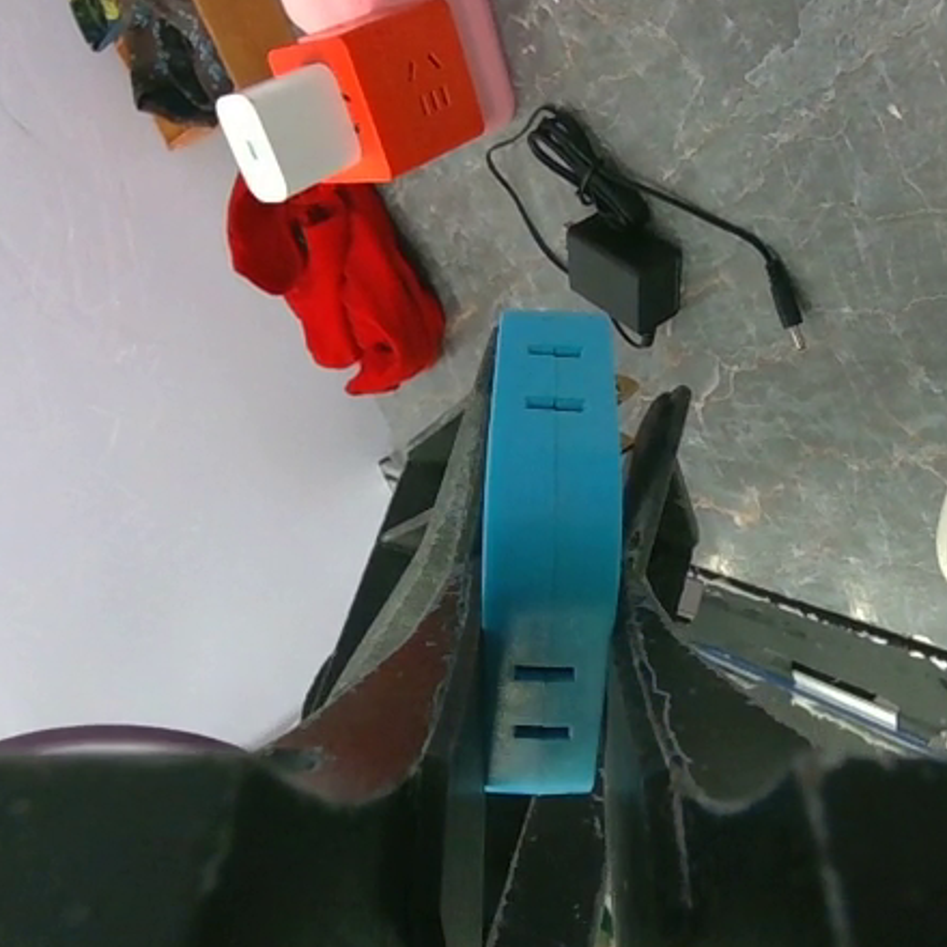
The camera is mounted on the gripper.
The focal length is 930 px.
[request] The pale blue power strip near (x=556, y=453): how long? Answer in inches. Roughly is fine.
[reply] 3
